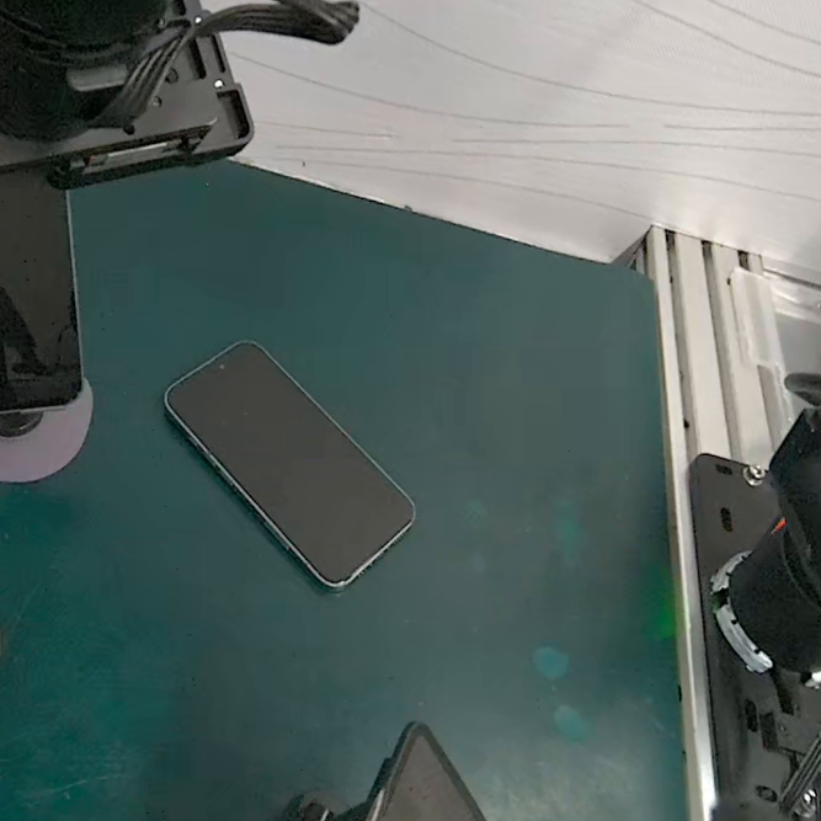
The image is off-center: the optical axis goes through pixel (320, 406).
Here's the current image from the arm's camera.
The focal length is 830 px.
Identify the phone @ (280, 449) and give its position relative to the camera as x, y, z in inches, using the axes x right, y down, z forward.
(-0.7, 1.2, 18.4)
